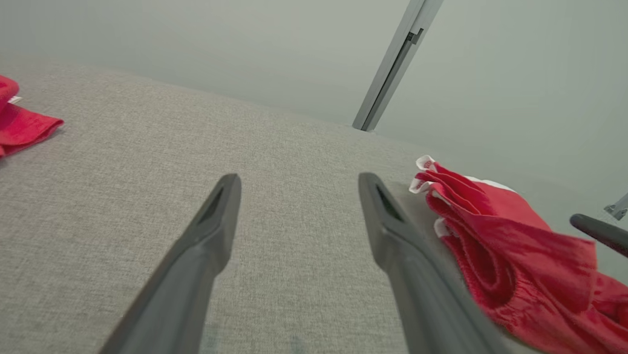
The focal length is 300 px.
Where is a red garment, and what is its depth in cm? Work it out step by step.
Location: (574, 314)
Edges: (503, 326), (561, 234)
Span in pixels = sqrt((561 - 503)**2 + (326 - 234)**2) = 109 px
True span ~ 7.5 cm
Depth = focal length * true span / span in pixels = 300 * 7.5 / 109 = 20.6 cm
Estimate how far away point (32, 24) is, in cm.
55.5
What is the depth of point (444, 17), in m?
0.637
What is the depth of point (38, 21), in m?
0.553
